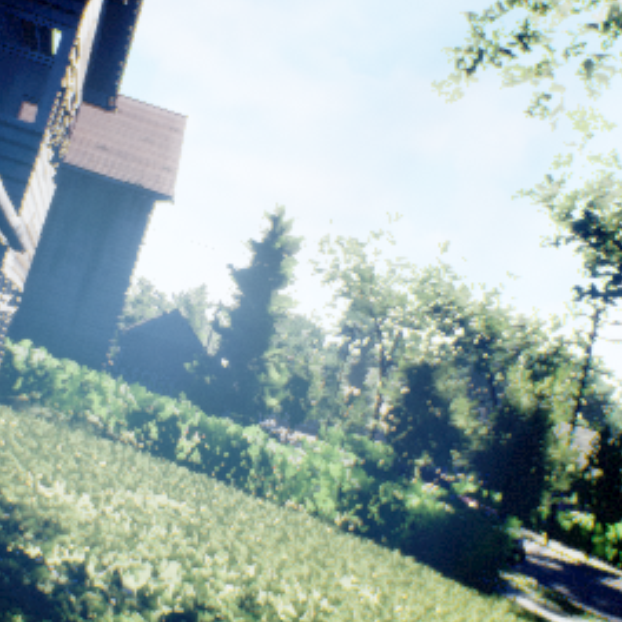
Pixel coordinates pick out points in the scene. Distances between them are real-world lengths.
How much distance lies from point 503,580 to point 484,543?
1264mm

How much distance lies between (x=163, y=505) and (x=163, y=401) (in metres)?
7.78

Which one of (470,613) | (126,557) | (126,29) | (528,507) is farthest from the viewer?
(528,507)

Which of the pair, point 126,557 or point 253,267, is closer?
point 126,557

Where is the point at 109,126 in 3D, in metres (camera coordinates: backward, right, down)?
(-25.53, -7.14, -6.55)

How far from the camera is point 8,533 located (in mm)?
6652

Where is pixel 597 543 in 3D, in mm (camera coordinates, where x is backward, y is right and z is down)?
(-41050, 14015, 11543)

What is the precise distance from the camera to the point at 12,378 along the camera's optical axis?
18242 millimetres

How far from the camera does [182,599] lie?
23.3 ft

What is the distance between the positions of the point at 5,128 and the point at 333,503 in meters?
14.8

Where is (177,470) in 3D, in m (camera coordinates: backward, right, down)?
(-17.11, -3.11, 3.60)

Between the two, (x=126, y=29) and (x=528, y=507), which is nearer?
(x=126, y=29)

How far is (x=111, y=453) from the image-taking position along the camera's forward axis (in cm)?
1569

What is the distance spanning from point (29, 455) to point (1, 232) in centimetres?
413

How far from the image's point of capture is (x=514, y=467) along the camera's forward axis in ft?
83.3

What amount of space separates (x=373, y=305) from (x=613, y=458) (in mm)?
44053

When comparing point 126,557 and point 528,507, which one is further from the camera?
point 528,507

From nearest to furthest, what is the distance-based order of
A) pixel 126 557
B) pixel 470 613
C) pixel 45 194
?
pixel 126 557 → pixel 45 194 → pixel 470 613

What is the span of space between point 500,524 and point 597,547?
2260cm

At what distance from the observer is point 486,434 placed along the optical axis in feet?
82.6

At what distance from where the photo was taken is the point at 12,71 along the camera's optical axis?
1415 centimetres

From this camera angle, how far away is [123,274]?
23.0 m

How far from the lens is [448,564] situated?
21.5 m
